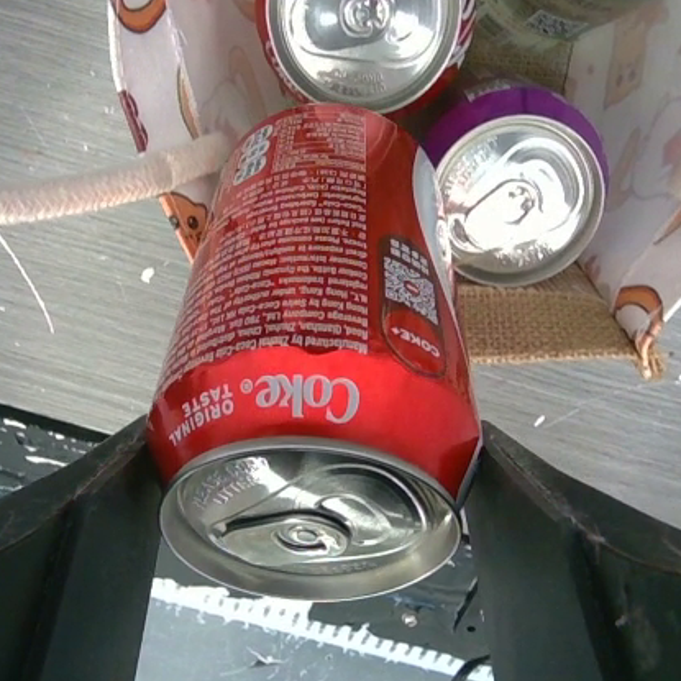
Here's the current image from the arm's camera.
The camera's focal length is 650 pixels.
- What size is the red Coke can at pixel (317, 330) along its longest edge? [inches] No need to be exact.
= 5
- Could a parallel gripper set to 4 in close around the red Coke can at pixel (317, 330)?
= Yes.
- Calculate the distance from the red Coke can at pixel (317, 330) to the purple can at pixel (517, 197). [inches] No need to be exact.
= 5
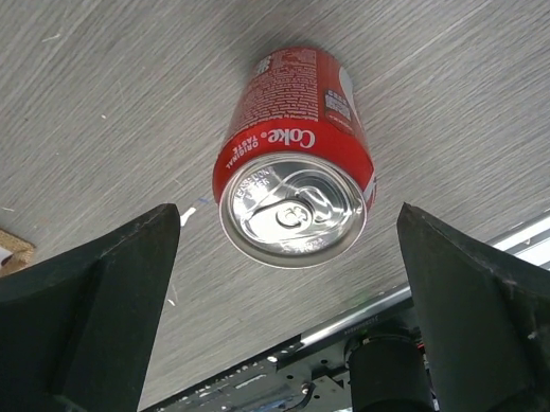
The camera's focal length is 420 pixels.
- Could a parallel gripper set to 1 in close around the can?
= No.
